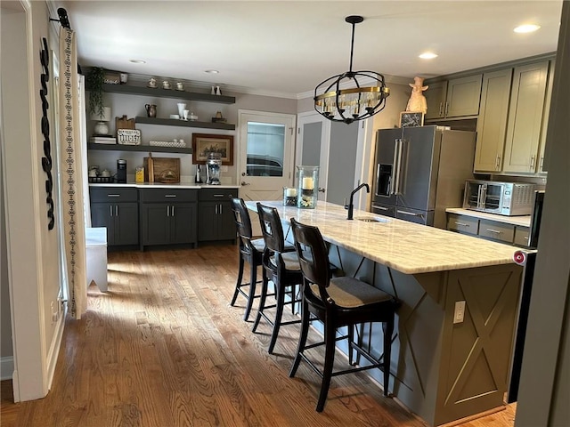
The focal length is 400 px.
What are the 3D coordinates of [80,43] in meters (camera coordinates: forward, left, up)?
(3.84, 1.97, 1.65)

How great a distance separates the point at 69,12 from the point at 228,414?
2999 mm

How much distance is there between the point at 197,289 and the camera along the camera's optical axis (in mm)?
3963

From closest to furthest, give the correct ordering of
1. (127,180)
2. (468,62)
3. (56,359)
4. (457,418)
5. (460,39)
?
(457,418) → (56,359) → (460,39) → (468,62) → (127,180)

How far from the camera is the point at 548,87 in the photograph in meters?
3.65

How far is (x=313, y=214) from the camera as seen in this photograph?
10.7 feet

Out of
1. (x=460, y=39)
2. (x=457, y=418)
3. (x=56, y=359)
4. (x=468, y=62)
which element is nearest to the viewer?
(x=457, y=418)

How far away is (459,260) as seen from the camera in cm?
190

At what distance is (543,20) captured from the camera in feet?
9.26

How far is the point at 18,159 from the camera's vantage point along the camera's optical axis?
1949mm

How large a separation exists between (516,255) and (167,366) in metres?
2.21

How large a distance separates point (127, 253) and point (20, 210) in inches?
132

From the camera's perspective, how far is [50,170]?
2514mm

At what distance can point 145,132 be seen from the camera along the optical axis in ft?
18.4

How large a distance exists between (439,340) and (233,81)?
460cm

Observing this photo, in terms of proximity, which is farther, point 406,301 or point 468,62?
point 468,62

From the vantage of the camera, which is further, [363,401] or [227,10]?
[227,10]

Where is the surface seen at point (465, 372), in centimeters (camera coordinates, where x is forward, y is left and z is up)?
(204, -93, -82)

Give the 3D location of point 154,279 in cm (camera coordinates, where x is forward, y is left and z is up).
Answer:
(421, 138, -70)

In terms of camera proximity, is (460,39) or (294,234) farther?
(460,39)

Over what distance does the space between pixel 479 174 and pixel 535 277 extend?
415 centimetres

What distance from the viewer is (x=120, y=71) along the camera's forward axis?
5199 millimetres

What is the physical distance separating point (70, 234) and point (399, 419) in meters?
2.50
